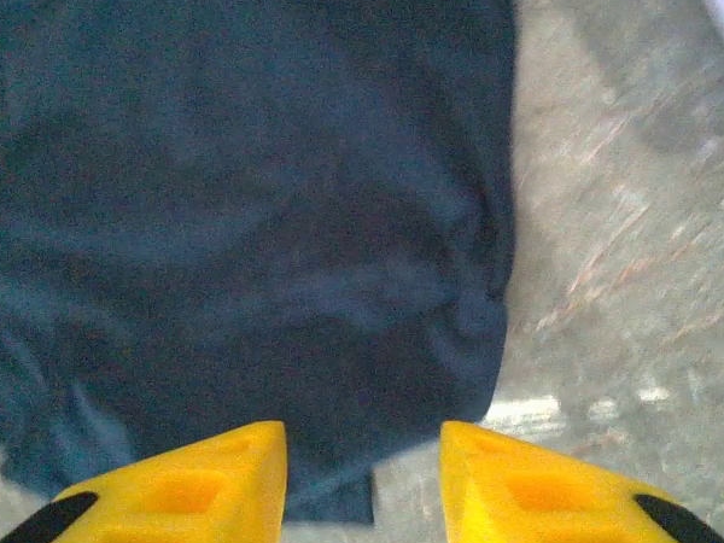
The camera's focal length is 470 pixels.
Does pixel x=93, y=151 appear closer to the camera than pixel x=613, y=186 in this picture?
Answer:
No.
please estimate depth for pixel x=238, y=437
Answer:
Roughly 8.3 cm.
Could you estimate how far pixel x=673, y=395 is from the camera?
Answer:
Maybe 16.0 cm.
In this picture, how far from the camera is pixel x=278, y=221?
Answer:
18.3 cm, roughly.
How far back from the lens is pixel x=153, y=366?
Answer:
21.2 cm.
please estimate depth for pixel x=235, y=204
Answer:
About 18.6 cm.
